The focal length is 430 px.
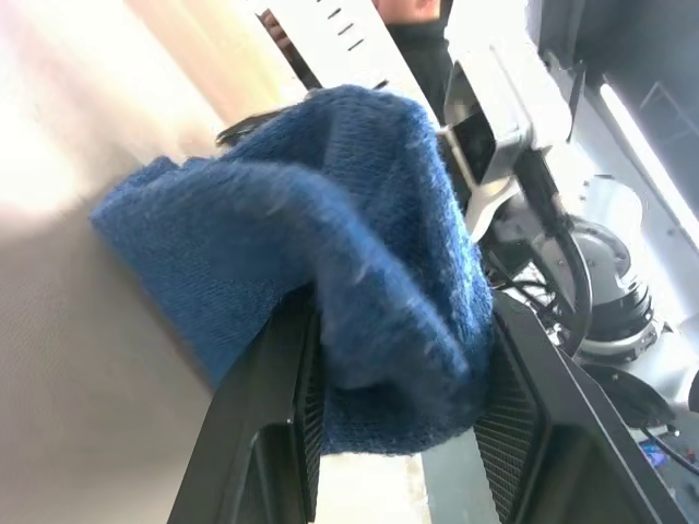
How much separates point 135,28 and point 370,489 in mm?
242

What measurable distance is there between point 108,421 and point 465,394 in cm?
7.6

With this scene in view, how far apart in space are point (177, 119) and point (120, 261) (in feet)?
0.34

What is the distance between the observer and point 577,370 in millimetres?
64

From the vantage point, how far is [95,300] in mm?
106

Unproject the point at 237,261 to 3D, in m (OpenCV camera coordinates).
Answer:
(-0.022, -0.001, 0.087)

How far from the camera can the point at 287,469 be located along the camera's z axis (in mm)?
61

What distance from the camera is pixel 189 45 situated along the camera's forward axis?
0.26 m

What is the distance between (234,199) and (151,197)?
0.03 metres

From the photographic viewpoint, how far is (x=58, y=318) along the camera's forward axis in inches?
3.76

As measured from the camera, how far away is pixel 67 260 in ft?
0.34

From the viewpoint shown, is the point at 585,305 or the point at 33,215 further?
the point at 585,305

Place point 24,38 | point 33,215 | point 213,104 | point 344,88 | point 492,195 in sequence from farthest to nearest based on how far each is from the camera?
1. point 213,104
2. point 492,195
3. point 24,38
4. point 33,215
5. point 344,88

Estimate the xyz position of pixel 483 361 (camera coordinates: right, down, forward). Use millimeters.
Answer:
(22, 16, 69)

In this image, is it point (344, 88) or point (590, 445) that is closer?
point (590, 445)

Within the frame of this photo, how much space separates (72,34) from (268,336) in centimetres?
16.1

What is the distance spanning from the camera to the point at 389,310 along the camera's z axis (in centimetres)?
6.4

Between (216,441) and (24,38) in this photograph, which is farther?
(24,38)

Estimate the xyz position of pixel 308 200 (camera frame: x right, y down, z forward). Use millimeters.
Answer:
(-6, -10, 68)

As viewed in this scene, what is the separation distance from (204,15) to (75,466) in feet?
1.10

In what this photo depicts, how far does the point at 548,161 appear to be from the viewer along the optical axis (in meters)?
0.15

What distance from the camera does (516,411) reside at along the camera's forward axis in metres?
0.06

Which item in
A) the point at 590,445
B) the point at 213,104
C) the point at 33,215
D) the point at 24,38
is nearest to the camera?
the point at 590,445
